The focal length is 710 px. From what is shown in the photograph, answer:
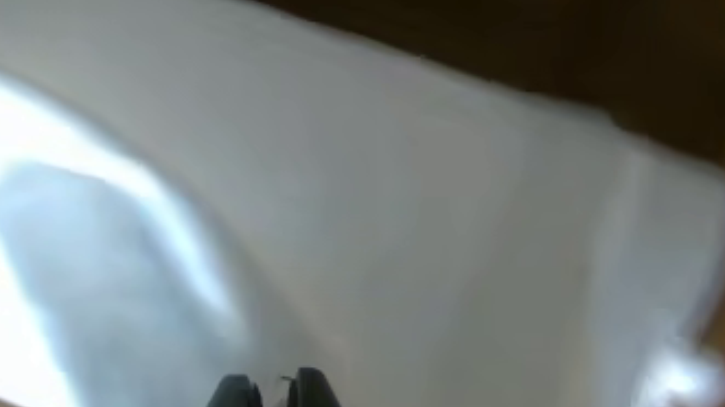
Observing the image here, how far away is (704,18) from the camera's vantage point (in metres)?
0.158

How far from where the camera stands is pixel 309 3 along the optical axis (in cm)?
16.9

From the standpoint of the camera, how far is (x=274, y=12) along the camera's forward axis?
6.71 inches

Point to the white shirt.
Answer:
[415, 215]

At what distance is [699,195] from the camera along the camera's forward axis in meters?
0.172

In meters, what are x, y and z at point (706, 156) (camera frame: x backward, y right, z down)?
(-0.173, 0.078, -0.011)

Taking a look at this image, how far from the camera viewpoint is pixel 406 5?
166 mm

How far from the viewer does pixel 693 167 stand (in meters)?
0.174

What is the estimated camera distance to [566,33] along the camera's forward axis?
6.46 inches

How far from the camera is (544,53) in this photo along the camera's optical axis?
0.167 metres
